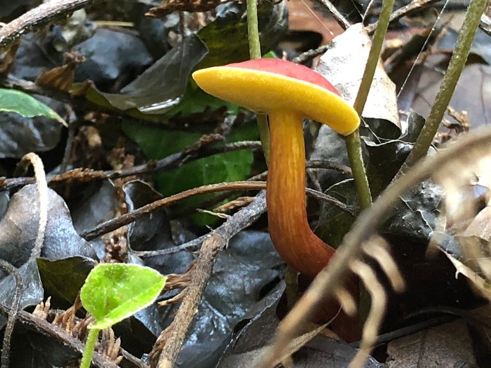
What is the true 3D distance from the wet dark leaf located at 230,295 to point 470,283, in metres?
0.06
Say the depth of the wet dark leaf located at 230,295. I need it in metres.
0.22
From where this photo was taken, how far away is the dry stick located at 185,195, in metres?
0.22
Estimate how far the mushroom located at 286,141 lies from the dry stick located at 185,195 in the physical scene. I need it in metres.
0.04
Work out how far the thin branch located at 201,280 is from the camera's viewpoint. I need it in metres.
0.18
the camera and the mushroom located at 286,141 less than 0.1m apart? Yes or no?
No.
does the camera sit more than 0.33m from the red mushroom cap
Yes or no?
No.
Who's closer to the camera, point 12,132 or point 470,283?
point 470,283
